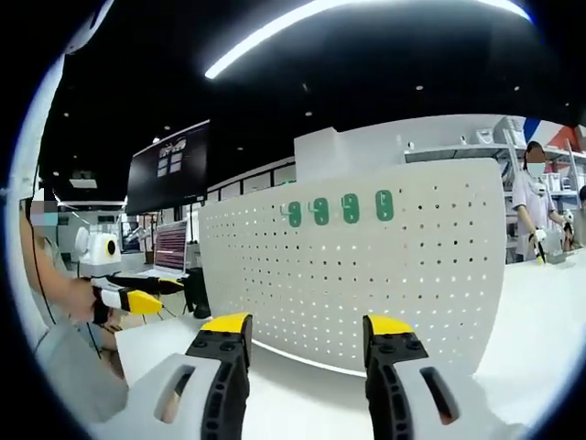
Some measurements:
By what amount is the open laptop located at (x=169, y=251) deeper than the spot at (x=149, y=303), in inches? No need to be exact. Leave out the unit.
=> 24
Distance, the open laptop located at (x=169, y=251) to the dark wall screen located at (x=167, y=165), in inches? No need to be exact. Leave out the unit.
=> 16
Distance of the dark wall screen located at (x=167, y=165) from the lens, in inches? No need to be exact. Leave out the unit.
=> 27
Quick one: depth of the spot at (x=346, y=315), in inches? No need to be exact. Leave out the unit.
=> 12
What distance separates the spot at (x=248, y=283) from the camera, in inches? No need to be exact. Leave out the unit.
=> 17
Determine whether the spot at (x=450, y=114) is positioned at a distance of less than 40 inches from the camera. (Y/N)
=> N
